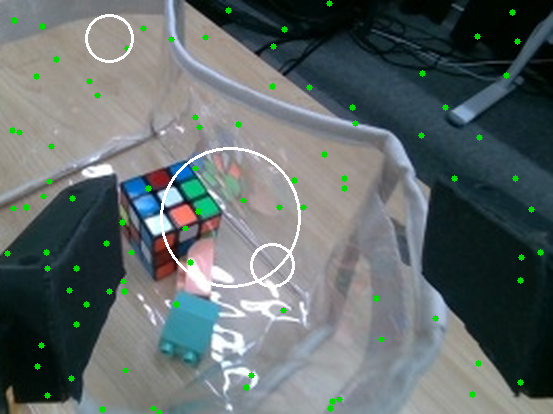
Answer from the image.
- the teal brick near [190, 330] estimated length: 5 cm.
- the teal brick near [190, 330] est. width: 3 cm.
